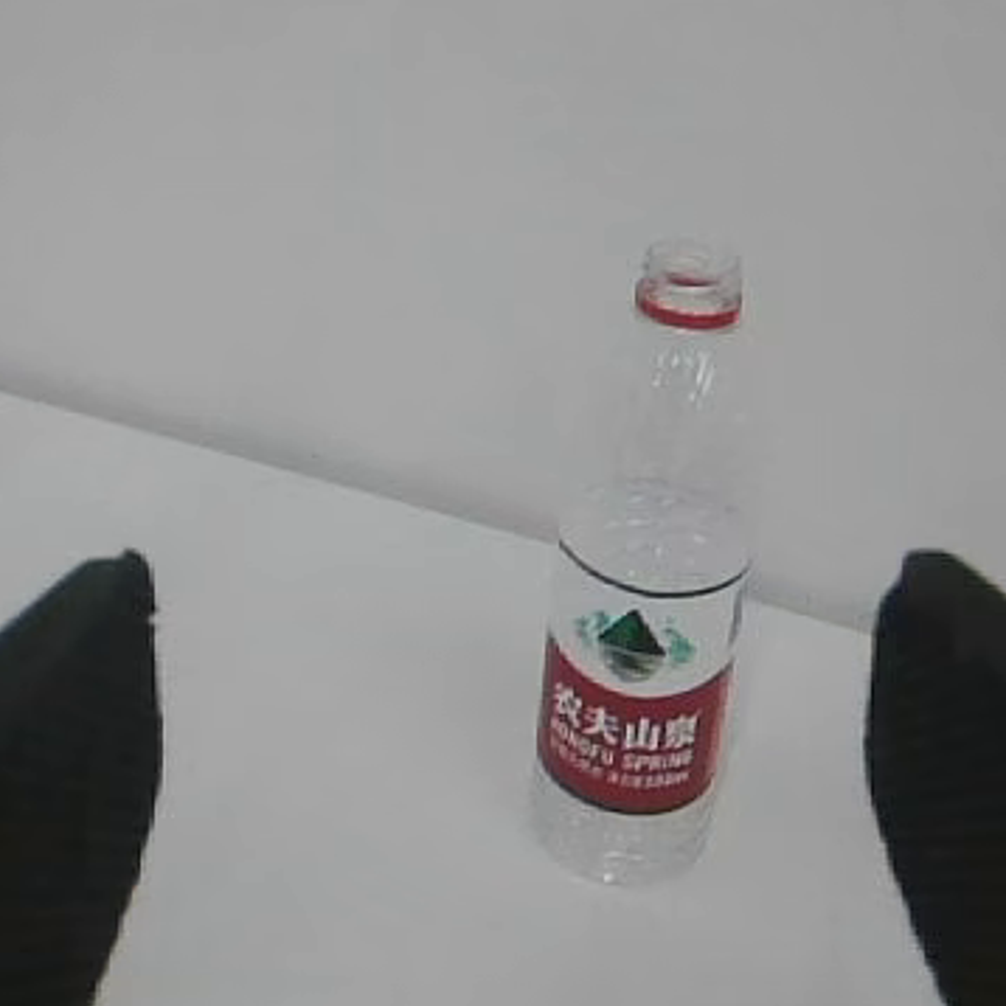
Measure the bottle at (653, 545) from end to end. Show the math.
Real size ~ 21.7 cm
Edges: (612, 880), (692, 241)
Apparent size = sqrt((692 - 612)**2 + (880 - 241)**2) = 644 px
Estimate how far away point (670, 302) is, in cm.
40.2
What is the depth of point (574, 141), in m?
0.584
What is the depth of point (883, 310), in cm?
56.2
